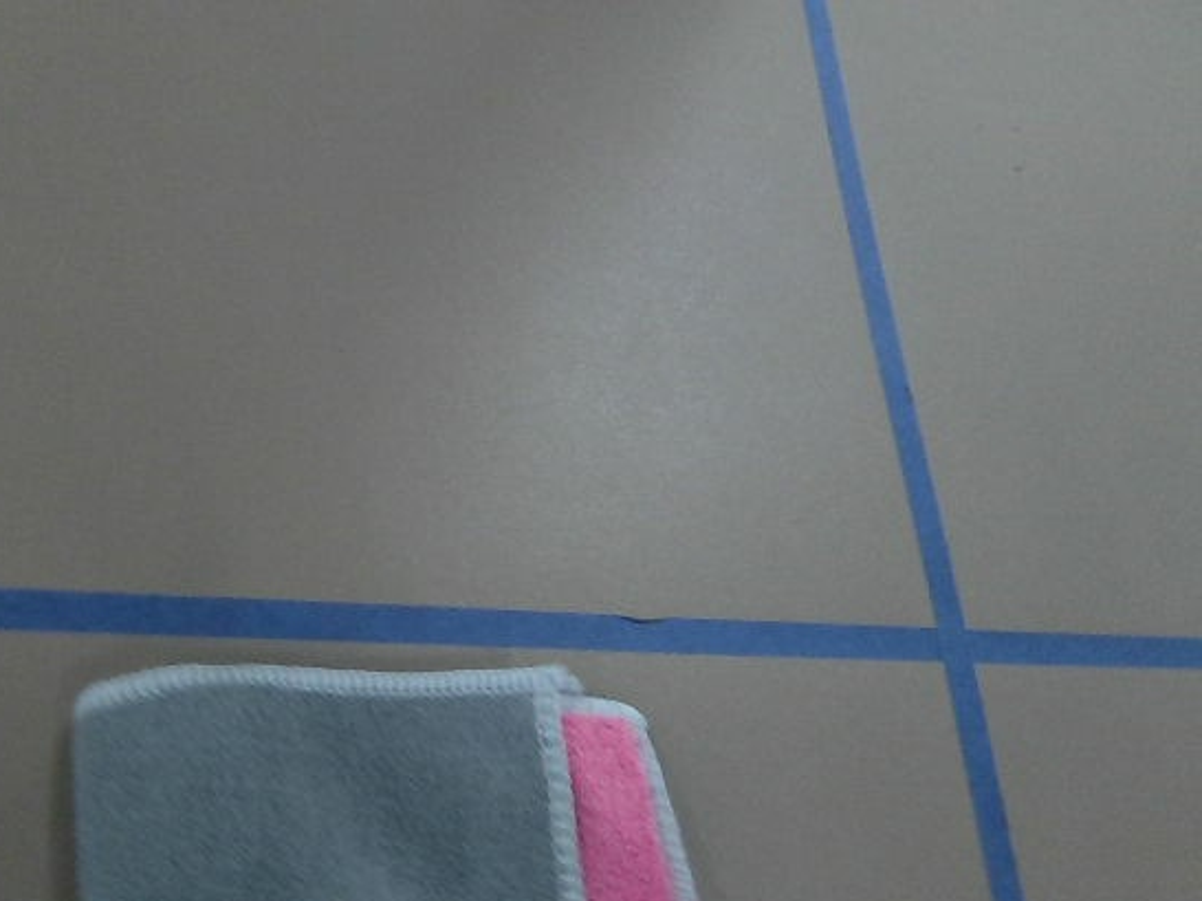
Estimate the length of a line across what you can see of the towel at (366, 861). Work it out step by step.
Physical size: about 14.2 cm
Opposite edges: (80, 861), (683, 861)
Size in pixels = 683 - 80 = 603 px
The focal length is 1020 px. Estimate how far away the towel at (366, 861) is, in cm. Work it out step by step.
Distance = focal length * physical size / size in pixels = 1020 * 14.2 / 603 = 24.0 cm
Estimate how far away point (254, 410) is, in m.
0.28
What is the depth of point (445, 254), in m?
0.31
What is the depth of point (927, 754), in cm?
28.2
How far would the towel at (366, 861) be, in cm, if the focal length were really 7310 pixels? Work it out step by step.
Distance = focal length * physical size / size in pixels = 7310 * 14.2 / 603 = 172.1 cm
